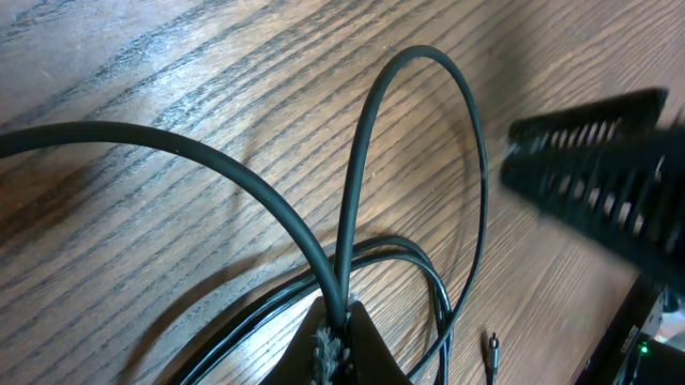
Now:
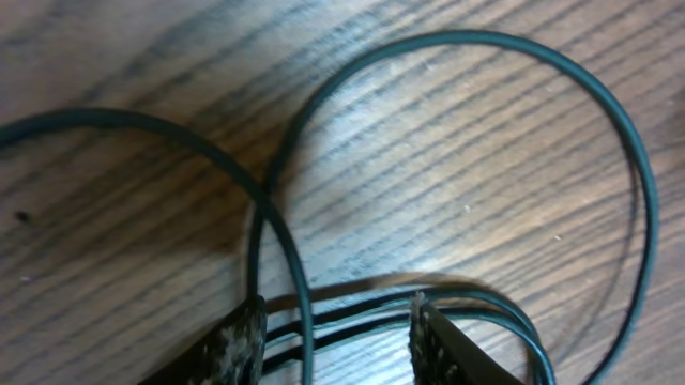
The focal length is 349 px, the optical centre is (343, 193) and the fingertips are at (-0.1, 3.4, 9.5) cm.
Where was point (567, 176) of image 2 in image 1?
[432, 145]
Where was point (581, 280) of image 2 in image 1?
[452, 220]
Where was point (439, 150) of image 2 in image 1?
[340, 138]
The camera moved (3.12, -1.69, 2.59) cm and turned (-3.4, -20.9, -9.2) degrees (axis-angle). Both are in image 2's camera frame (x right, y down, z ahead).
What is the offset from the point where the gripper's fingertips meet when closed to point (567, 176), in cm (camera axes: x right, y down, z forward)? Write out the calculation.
Match in image 1: (432, 145)
Lens distortion: small
Corrected for the turn = (432, 145) rotated by (3.4, 20.9, 9.2) degrees = (601, 142)
Disparity in x = 601 - 567 = 34 px
Pixels from centre = 601 - 343 = 258 px
Depth = (focal length * move right - pixels from centre * move ahead) / disparity = (349 * 3.12 - 258 * 2.59) / 34 = (1088.88 - 668.22) / 34 = 420.66 / 34 = 12.4 cm
Right of the camera = (x - centre x) * depth / focal length = (567 - 343) * 12.4 / 349 = 8.0 cm
Down from the camera = (y - centre y) * depth / focal length = (176 - 193) * 12.4 / 349 = -0.6 cm
From the fingertips = (right, down, depth) - fingertips = (8.0, -0.6, 12.4) - (-0.1, 3.4, 9.5) = (8.1, -4.0, 2.9) cm
Between the fingers? no
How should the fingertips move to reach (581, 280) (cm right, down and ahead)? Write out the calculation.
Match in image 1: (452, 220)
Lens distortion: small
Corrected for the turn = (452, 220) rotated by (3.4, 20.9, 9.2) degrees = (611, 235)
Disparity in y = 235 - 280 = -45 px
Pixels from centre = 235 - 193 = 42 px
Depth = (focal length * move down - pixels from centre * move ahead) / disparity = (349 * (-1.69) - 42 * 2.59) / (-45) = (-589.81 - 108.78) / (-45) = -698.59 / (-45) = 15.5 cm
Right of the camera = (x - centre x) * depth / focal length = (581 - 343) * 15.5 / 349 = 10.6 cm
Down from the camera = (y - centre y) * depth / focal length = (280 - 193) * 15.5 / 349 = 3.9 cm
From the fingertips = (right, down, depth) - fingertips = (10.6, 3.9, 15.5) - (-0.1, 3.4, 9.5) = (10.7, 0.5, 6.0) cm
Between the fingers? no
